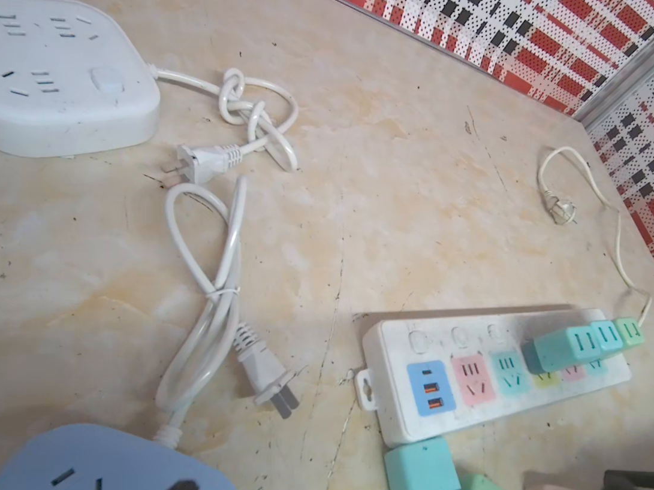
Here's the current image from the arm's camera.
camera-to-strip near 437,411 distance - 25.9 centimeters
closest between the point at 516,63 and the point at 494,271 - the point at 494,271
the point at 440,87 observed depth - 56.1 centimeters
